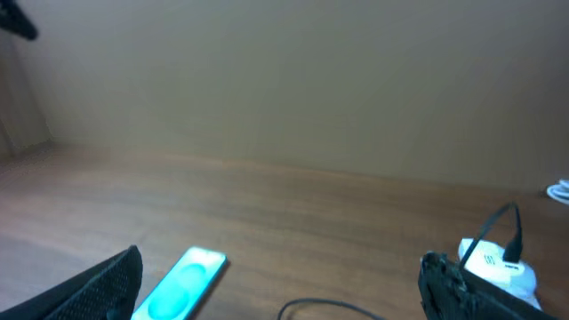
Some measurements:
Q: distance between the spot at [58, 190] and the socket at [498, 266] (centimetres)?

As the crow flies, the spot at [58, 190] to the socket at [498, 266] is 82.5cm.

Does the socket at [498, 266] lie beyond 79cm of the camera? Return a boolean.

false

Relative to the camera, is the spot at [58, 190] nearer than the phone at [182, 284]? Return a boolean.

false

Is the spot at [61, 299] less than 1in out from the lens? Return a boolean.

false

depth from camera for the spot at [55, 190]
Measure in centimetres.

The range from the camera to the spot at [55, 190] is 64.9cm.

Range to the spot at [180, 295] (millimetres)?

From the lens, the spot at [180, 295] is about 371mm away.

